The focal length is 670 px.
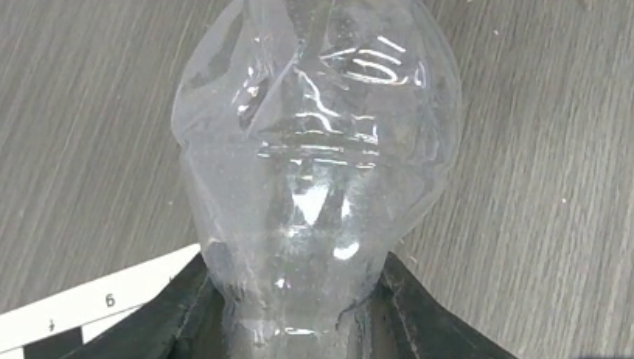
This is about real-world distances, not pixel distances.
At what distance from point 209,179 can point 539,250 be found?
221 millimetres

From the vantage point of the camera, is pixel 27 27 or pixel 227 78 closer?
pixel 227 78

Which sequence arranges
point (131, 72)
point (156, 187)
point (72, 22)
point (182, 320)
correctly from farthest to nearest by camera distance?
point (72, 22) > point (131, 72) > point (156, 187) > point (182, 320)

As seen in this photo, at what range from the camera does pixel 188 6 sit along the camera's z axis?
398 mm

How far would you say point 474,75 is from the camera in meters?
0.334

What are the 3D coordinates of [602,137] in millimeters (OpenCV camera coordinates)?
(130, -19, 308)

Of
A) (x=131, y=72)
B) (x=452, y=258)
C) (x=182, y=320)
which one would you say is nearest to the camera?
(x=182, y=320)

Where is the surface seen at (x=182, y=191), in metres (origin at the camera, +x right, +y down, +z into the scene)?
(-0.072, 0.007, 0.360)

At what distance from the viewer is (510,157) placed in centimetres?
31.6

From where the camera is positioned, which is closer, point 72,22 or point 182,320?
point 182,320

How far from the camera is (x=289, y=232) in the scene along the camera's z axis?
0.363ft

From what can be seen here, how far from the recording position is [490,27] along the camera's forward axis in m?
0.340

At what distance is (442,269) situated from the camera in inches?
12.17

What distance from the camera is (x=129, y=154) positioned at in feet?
1.236

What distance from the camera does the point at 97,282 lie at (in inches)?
13.98

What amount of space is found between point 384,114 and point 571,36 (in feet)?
0.814

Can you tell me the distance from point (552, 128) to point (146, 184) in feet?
0.695

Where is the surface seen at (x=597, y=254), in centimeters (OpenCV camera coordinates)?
(12.2, 3.2, 29.3)

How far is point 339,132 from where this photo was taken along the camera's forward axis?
0.111m

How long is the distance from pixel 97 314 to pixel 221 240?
261mm

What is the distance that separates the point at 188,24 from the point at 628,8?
23.6cm

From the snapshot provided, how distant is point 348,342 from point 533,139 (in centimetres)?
22.7

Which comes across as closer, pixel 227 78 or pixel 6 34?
pixel 227 78
